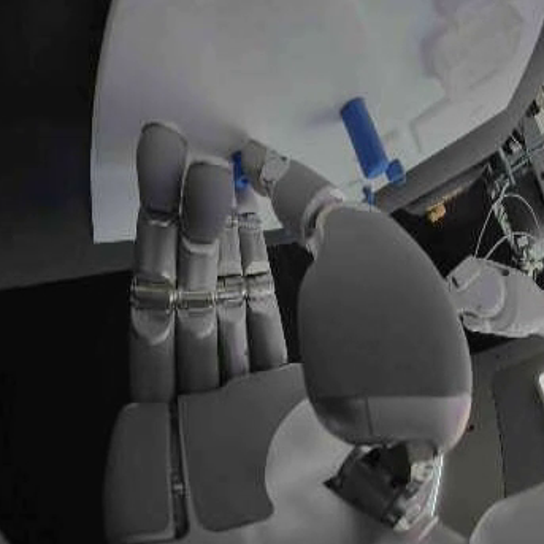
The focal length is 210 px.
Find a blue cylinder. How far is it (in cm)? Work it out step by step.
Pixel: (362, 132)
Edge pixels: (350, 100), (378, 175)
Apparent size = √((378 − 350)² + (175 − 100)²) = 80 px
Physical size ≈ 4.0 cm
Depth = focal length × physical size ÷ apparent size = 210 × 4.0 ÷ 80 = 10.5 cm
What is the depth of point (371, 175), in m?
0.109
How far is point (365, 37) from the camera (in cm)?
8.4
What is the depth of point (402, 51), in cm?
9.5
